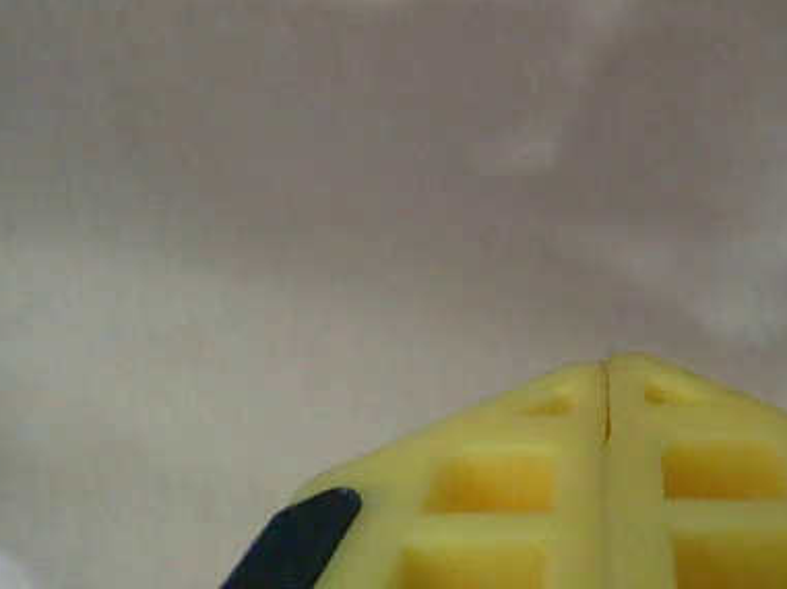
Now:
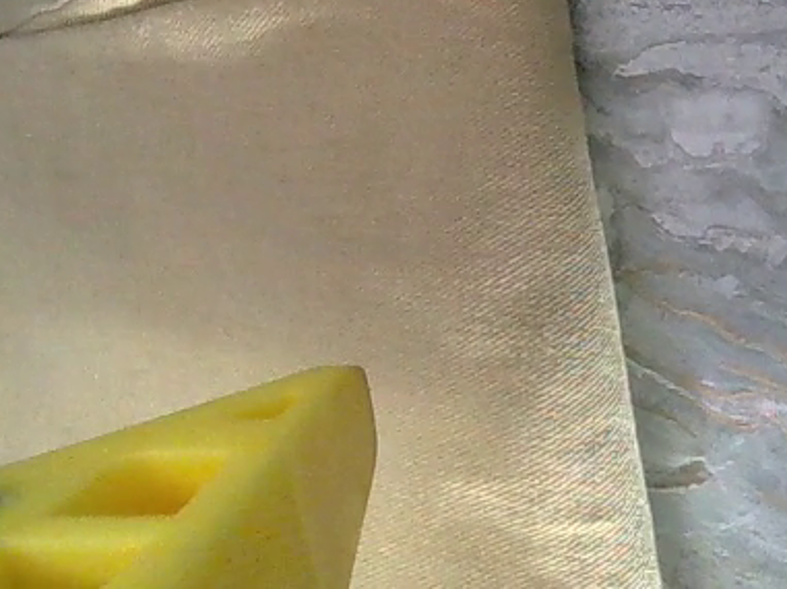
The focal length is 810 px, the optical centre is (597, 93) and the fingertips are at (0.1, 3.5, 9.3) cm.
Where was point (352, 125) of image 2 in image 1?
[579, 63]
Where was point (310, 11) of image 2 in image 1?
out of view
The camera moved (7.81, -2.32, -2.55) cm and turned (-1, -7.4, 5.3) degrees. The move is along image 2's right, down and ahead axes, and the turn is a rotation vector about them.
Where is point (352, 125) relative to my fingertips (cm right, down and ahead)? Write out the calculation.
Same point in image 1: (579, 63)
Lens distortion: small
Without the rotation = (579, 63) rotated by (1, 7.4, -5.3) degrees = (680, 46)
Shift in x = 680 - 352 = 328 px
Pixels from centre = 680 - 597 = 83 px
Depth = (focal length · move right - pixels from centre · move ahead) / shift = (810 · 7.81 - 83 · (-2.55)) / 328 = (6326.1 - (-211.65)) / 328 = 6537.75 / 328 = 19.9 cm
Right of the camera = (x - centre x) · depth / focal length = (352 - 597) · 19.9 / 810 = -6.0 cm
Down from the camera = (y - centre y) · depth / focal length = (125 - 93) · 19.9 / 810 = 0.8 cm
From the fingertips = (right, down, depth) - fingertips = (-6.0, 0.8, 19.9) - (0.1, 3.5, 9.3) = (-6.1, -2.7, 10.6) cm
Between the fingers? no
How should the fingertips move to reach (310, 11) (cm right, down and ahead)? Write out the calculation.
Same point in image 1: out of view, so can't triangulate
Depth by eye ≈ 20.5 cm
Right of the camera = (x - centre x) · depth / focal length = (310 - 597) · 20.5 / 810 = -7.3 cm
Down from the camera = (y - centre y) · depth / focal length = (11 - 93) · 20.5 / 810 = -2.1 cm
From the fingertips = (right, down, depth) - fingertips = (-7.3, -2.1, 20.5) - (0.1, 3.5, 9.3) = (-7.4, -5.6, 11.2) cm
Between the fingers? no
